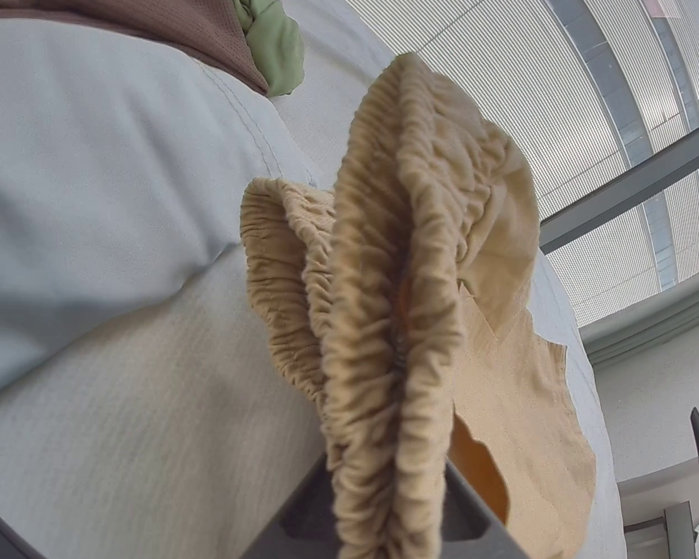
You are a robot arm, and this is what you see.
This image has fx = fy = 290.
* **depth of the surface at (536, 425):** 0.229 m
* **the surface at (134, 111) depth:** 0.073 m
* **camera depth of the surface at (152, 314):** 0.090 m
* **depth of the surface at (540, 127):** 0.944 m
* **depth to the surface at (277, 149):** 0.129 m
